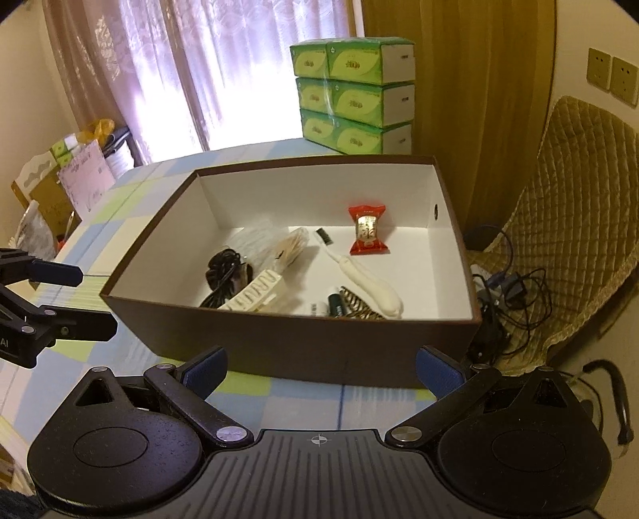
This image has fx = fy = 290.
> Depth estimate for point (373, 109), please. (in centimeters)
44.9cm
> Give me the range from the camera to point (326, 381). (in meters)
0.270m
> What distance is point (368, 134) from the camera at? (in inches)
19.3in
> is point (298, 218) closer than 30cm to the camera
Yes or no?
no
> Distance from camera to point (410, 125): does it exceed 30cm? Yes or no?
yes
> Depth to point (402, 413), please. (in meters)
0.243m
